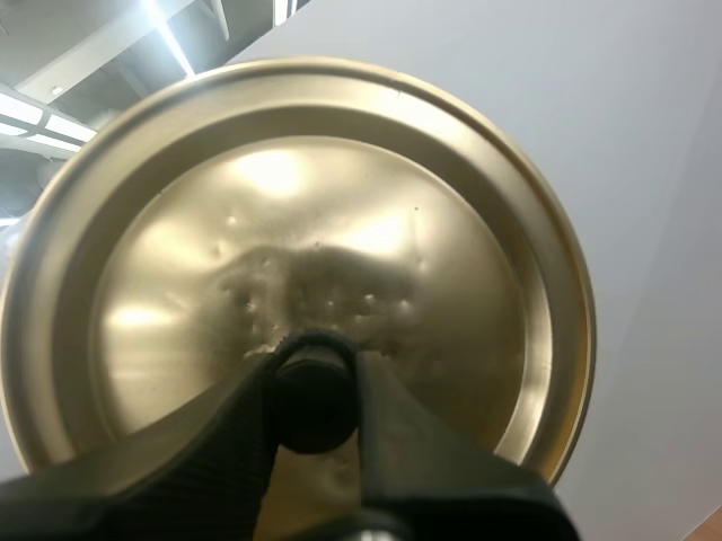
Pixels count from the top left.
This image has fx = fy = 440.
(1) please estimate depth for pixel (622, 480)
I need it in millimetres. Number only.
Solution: 537
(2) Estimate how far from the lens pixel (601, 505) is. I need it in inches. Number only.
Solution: 21.1
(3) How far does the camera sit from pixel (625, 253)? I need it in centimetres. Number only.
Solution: 48.3
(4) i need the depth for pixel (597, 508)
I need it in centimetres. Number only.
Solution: 53.6
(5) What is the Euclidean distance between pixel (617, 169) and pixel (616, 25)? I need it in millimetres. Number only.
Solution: 141
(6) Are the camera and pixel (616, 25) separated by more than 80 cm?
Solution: No
